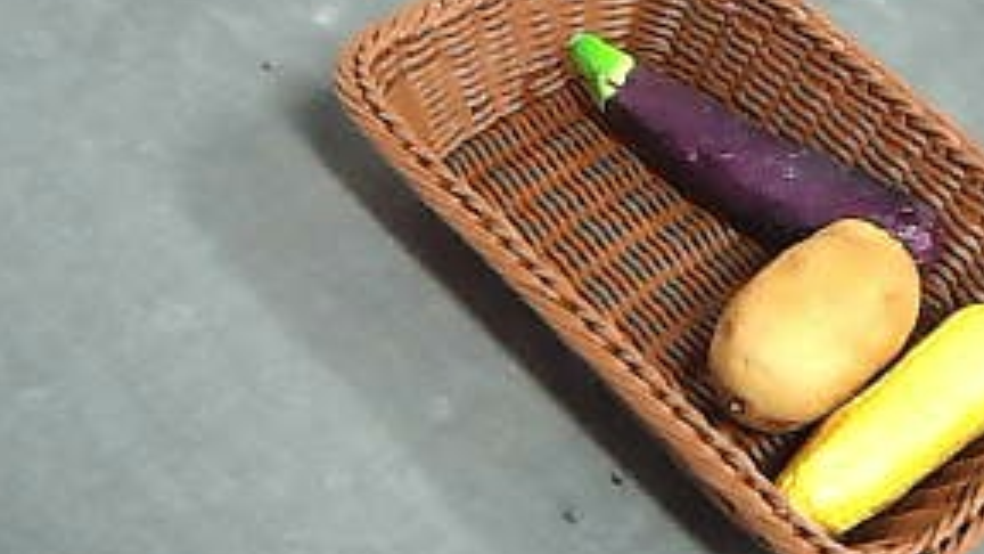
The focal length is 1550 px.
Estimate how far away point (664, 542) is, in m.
0.561
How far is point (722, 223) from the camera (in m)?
0.642
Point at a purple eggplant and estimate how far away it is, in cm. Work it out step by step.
Position in the image: (746, 172)
Edge pixels: (722, 210), (762, 131)
Apparent size = √((762 − 722)² + (210 − 131)²) = 89 px
Actual size ≈ 3.6 cm
Depth = focal length × actual size / apparent size = 1550 × 3.6 / 89 = 62.7 cm
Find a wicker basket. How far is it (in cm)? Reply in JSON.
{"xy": [466, 94], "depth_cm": 63.6}
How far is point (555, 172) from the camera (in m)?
0.645
